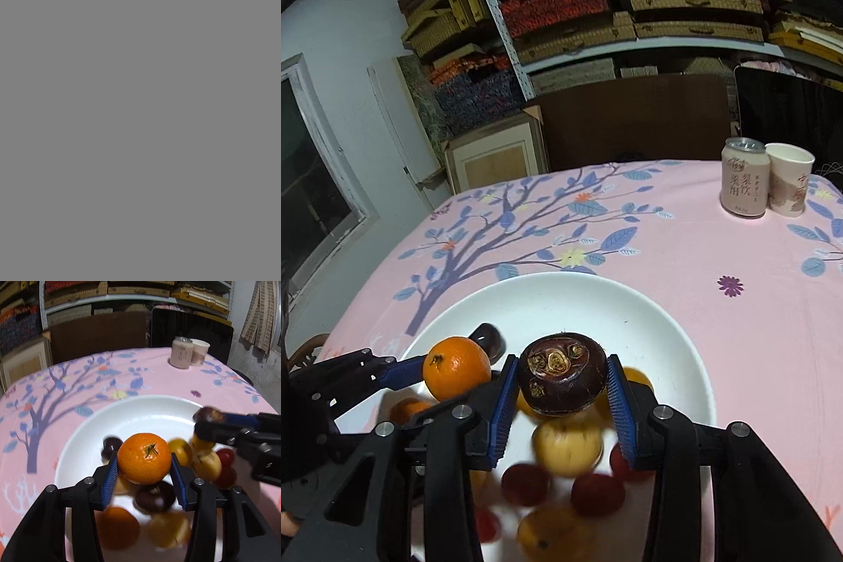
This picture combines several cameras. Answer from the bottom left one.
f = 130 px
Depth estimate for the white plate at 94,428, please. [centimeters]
17.1 centimeters

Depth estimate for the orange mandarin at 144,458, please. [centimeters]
9.2 centimeters

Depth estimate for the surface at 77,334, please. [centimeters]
83.1 centimeters

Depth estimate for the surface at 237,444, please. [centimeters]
7.5 centimeters

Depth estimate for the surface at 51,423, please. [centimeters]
20.8 centimeters

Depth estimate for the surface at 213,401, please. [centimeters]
27.0 centimeters

